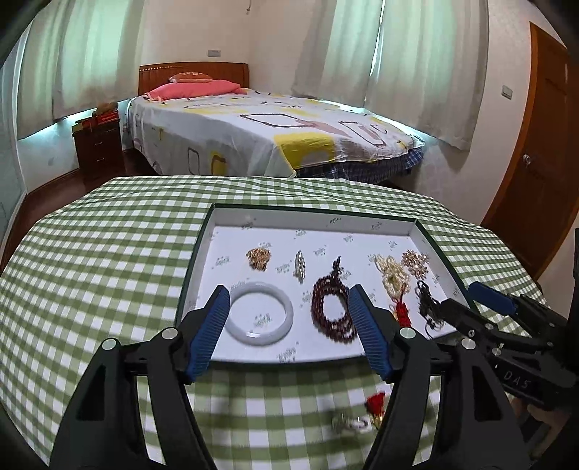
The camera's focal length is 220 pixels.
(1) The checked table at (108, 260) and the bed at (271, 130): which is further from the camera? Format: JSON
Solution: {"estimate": "bed"}
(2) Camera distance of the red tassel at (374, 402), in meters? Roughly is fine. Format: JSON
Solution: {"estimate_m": 0.14}
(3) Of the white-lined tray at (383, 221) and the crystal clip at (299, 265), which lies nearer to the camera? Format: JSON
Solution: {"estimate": "crystal clip"}
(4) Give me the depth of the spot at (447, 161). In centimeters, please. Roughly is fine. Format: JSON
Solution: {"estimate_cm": 131}
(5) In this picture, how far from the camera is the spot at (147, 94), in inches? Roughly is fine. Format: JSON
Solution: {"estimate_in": 56}
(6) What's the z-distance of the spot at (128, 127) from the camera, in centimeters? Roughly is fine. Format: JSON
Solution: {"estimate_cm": 148}
